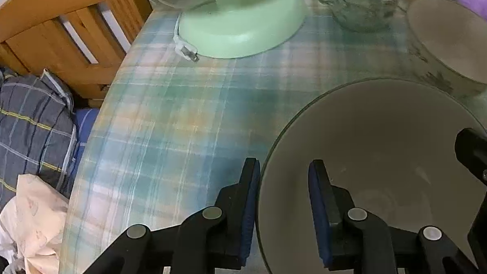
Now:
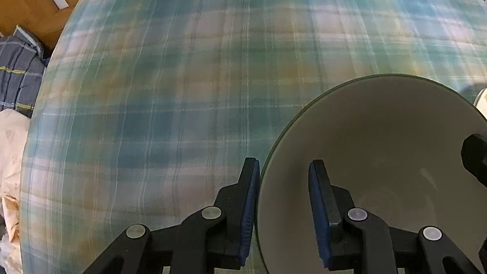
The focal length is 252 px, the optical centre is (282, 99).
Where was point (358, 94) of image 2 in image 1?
moved
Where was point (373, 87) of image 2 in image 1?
moved
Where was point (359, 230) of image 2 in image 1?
on the gripper
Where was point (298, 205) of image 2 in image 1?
moved
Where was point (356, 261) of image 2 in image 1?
on the gripper
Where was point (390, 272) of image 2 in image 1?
on the gripper
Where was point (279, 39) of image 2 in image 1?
out of view
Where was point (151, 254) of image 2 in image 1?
on the gripper
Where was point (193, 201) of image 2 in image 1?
out of view
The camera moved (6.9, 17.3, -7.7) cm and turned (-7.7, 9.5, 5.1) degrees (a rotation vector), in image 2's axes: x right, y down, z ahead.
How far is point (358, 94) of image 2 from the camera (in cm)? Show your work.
Same point in image 1: it moved, so can't triangulate
Depth by eye ≈ 12.7 cm
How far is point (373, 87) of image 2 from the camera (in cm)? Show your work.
Same point in image 1: it moved, so can't triangulate
Depth by eye ≈ 12.6 cm
